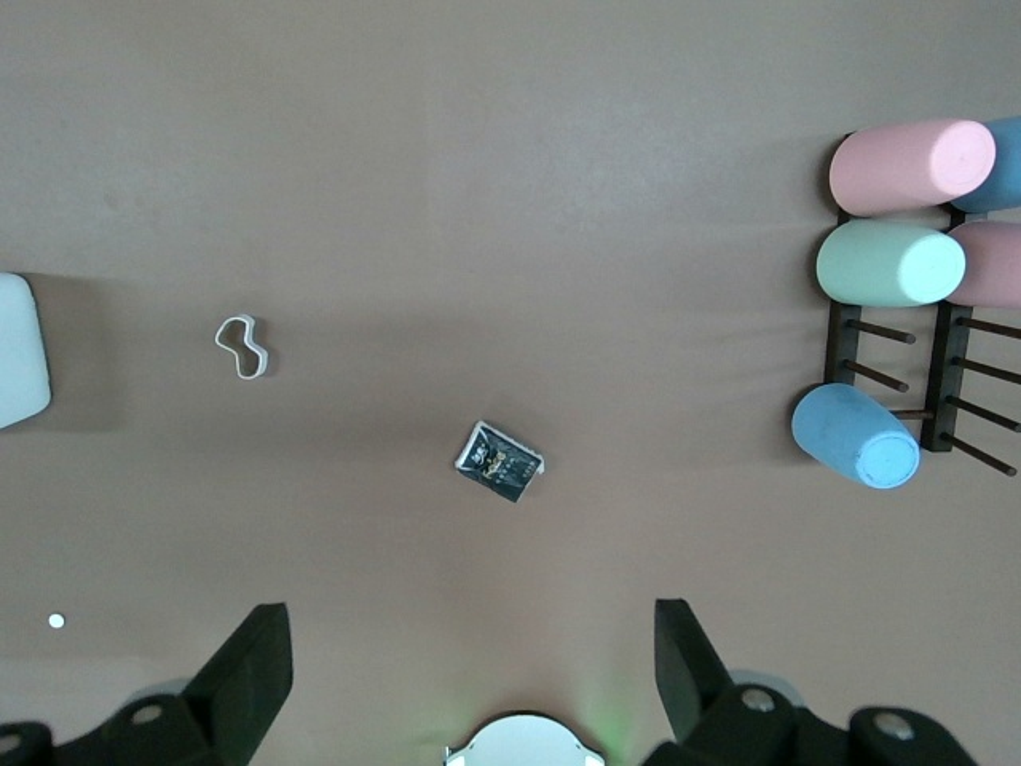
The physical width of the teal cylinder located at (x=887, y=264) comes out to 7 centimetres.
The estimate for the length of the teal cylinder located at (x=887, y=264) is 13 centimetres.
